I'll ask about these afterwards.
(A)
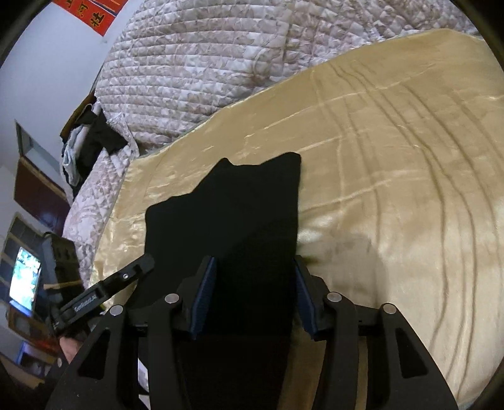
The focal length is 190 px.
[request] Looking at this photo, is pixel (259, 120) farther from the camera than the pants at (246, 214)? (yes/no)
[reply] yes
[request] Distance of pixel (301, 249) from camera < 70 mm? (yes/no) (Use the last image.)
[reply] no
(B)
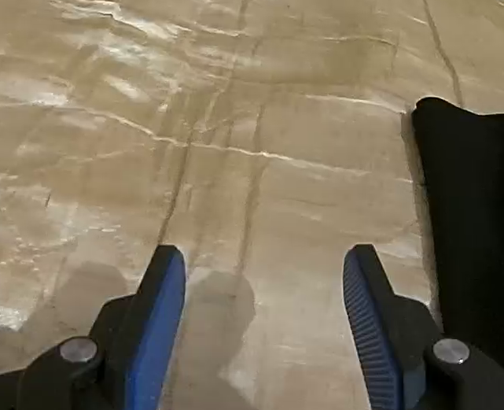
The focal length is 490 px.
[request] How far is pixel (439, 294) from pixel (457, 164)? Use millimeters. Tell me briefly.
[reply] Around 73 mm.
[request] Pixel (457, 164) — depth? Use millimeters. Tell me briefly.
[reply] Around 223 mm.
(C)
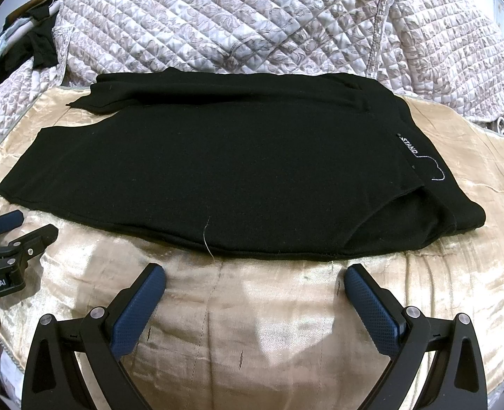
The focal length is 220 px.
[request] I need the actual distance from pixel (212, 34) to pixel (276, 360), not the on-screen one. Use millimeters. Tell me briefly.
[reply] 477 mm or so.
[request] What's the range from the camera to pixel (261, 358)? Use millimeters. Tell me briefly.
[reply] Roughly 77 mm.
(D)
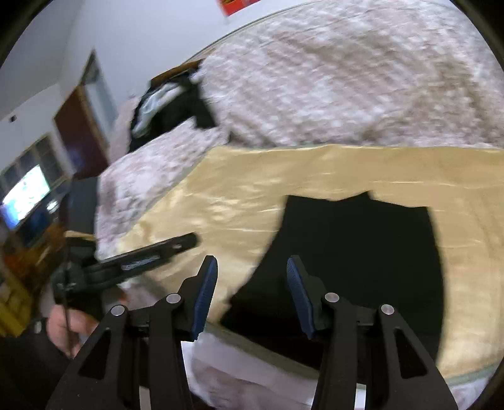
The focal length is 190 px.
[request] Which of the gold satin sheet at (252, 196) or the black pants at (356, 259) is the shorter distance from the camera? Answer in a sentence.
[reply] The closer one is the black pants.
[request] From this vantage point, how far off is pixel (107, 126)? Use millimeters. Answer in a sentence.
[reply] It's about 1829 mm away.
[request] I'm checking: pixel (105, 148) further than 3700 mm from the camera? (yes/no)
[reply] no
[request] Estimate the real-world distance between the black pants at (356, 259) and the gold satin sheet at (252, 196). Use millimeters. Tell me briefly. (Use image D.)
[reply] Roughly 262 mm in a straight line.
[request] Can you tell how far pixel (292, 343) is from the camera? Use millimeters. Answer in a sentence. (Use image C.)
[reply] The camera is 82 mm from pixel (292, 343).
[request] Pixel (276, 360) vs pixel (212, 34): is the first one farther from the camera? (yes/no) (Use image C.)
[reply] no
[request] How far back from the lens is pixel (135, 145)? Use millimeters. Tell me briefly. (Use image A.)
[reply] Roughly 551 mm from the viewpoint.
